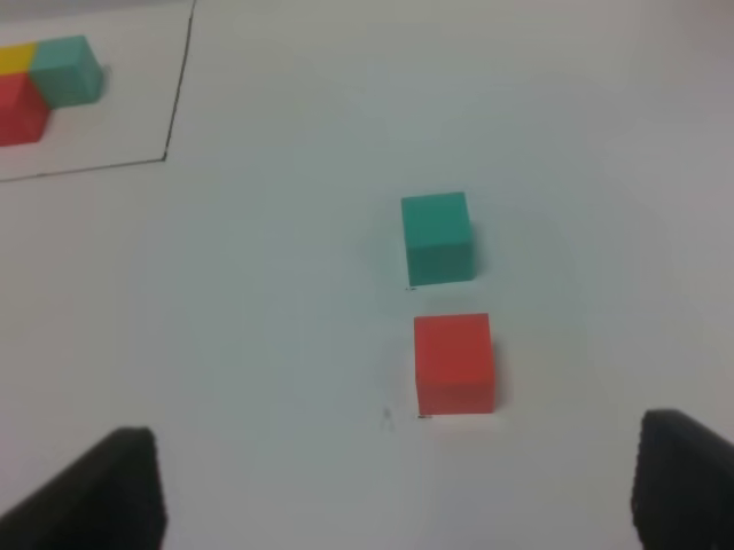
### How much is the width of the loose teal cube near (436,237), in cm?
approximately 3.9 centimetres

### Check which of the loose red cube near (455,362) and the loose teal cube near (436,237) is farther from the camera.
the loose teal cube

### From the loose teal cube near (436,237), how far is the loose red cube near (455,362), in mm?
approximately 83 millimetres

